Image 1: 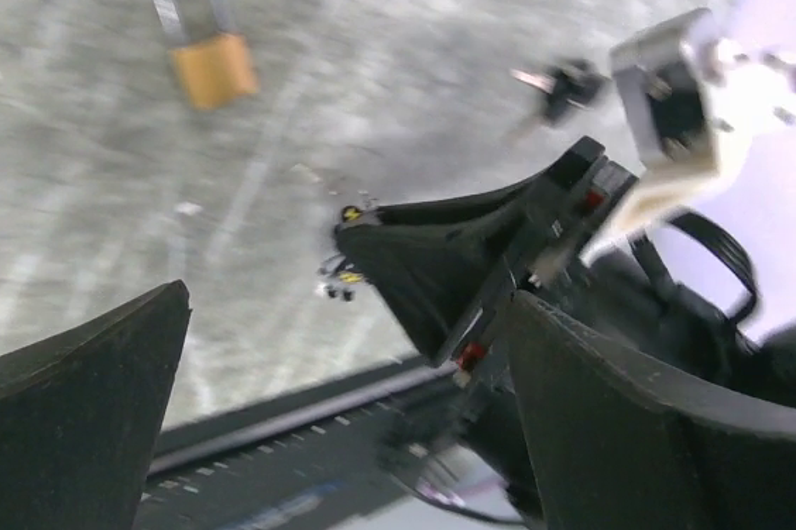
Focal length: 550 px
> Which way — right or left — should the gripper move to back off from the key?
left
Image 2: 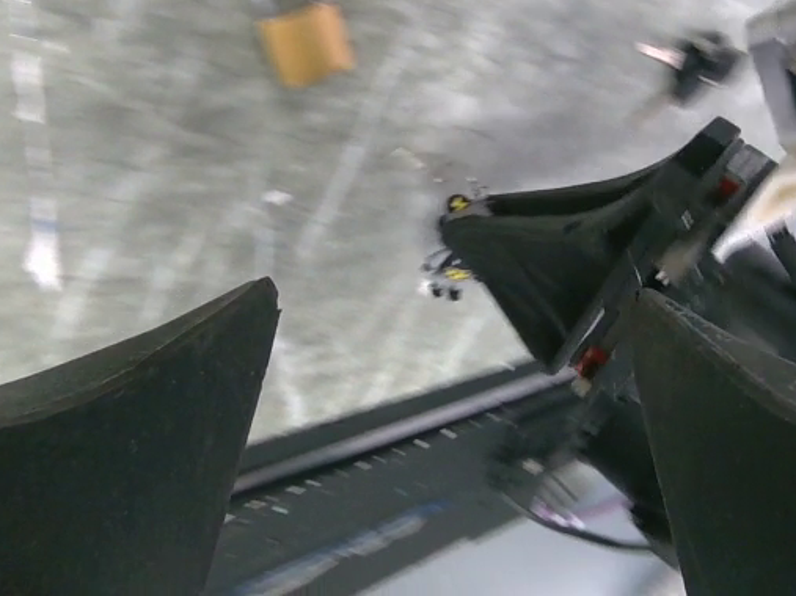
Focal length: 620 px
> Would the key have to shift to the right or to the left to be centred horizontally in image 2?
left
